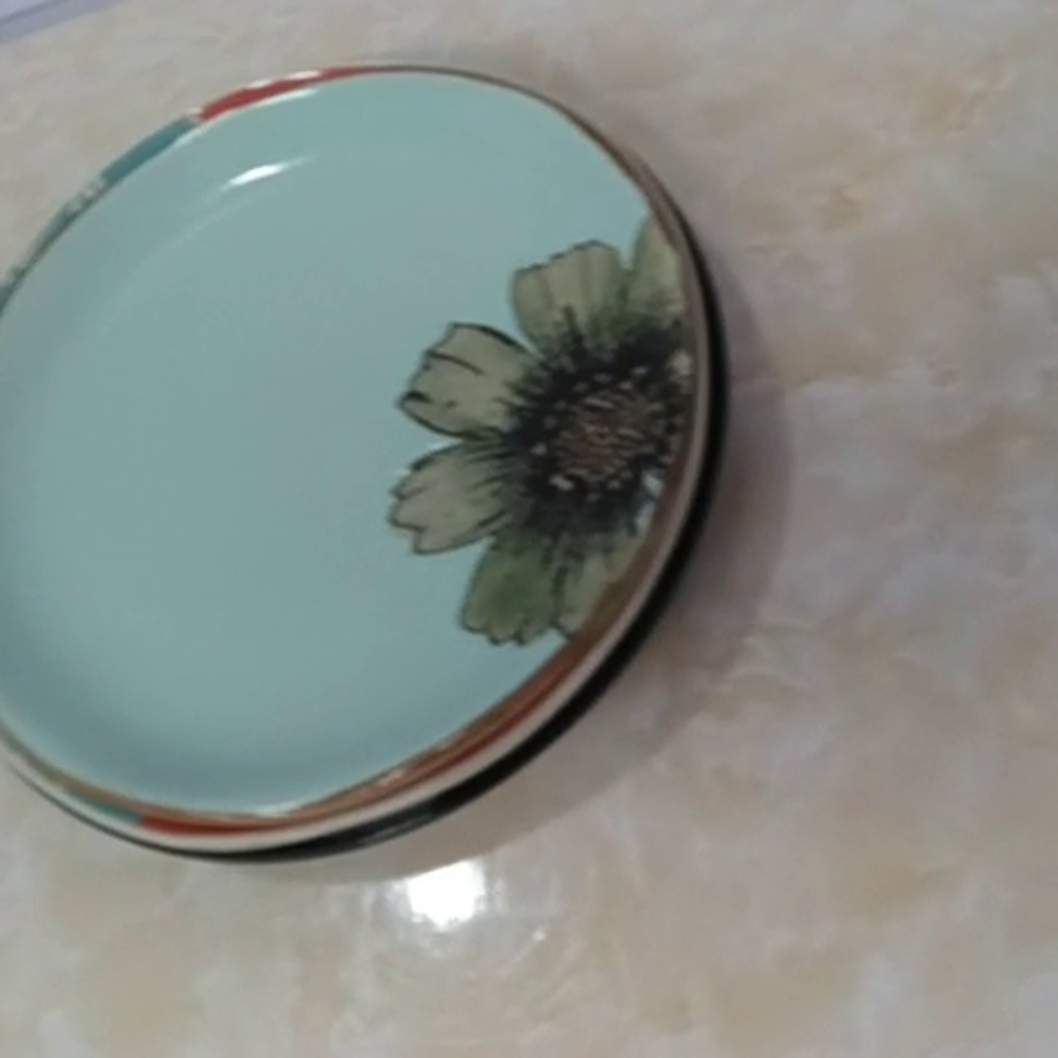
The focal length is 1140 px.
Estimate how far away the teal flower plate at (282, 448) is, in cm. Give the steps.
True size ≈ 20.2 cm
Edges: (62, 804), (580, 122)
Apparent size = √((580 − 62)² + (804 − 122)²) = 856 px
Distance = focal length × true size / apparent size = 1140 × 20.2 / 856 = 26.9 cm
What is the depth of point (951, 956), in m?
0.232
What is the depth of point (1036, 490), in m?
0.267
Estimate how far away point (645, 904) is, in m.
0.248
